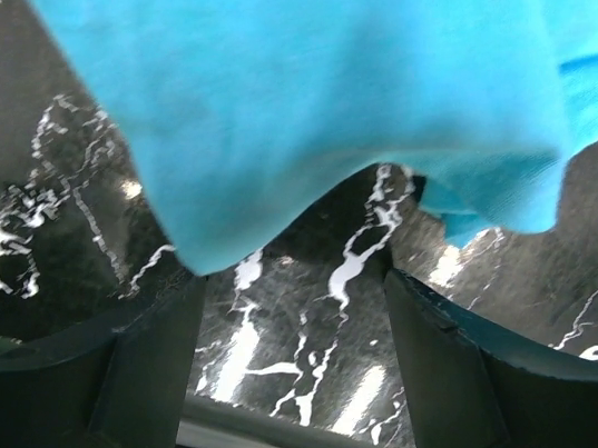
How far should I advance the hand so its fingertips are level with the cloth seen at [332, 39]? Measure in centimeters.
1.7 centimeters
